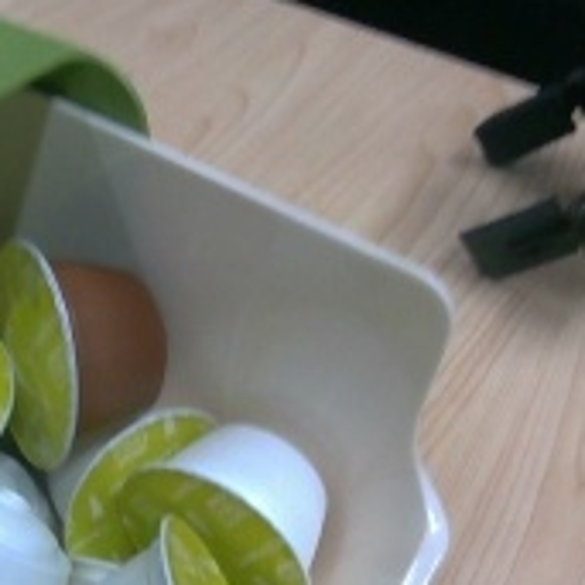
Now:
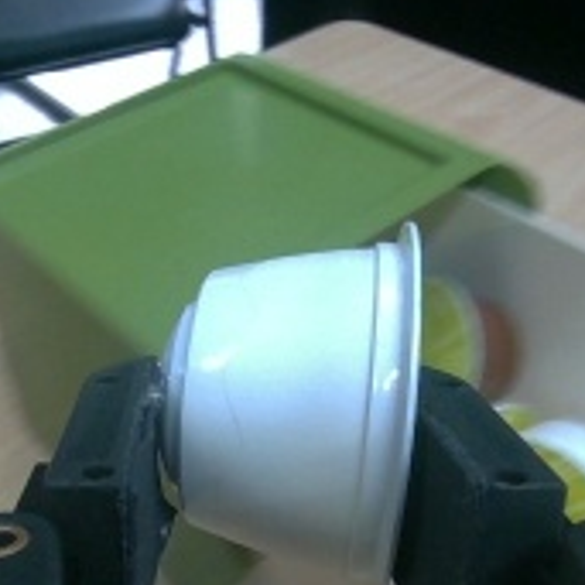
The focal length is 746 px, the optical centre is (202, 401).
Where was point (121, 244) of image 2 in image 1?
out of view
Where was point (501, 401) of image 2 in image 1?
[152, 406]
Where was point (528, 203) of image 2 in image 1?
[138, 120]
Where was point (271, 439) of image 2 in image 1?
out of view
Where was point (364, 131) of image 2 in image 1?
out of view
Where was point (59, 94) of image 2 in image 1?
out of view
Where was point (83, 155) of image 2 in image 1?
out of view
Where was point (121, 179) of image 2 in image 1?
out of view
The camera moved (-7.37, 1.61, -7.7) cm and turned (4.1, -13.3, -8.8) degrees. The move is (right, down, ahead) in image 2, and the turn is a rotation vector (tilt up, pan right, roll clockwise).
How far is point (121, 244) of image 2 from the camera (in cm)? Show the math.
In image 1: out of view, so can't triangulate
Depth by eye ≈ 21.8 cm
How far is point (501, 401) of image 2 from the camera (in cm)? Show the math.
In image 1: (152, 406)
Lens distortion: small
Corrected for the turn = (152, 406) rotated by (-4.1, 13.3, 8.8) degrees = (322, 466)
Disparity in x = 322 - 501 = -179 px
Pixels from centre = 322 - 202 = 120 px
Depth = (focal length * move right - pixels from centre * move ahead) / disparity = (746 * (-7.37) - 120 * (-7.7)) / (-179) = (-5498.02 - (-924)) / (-179) = -4574.02 / (-179) = 25.6 cm
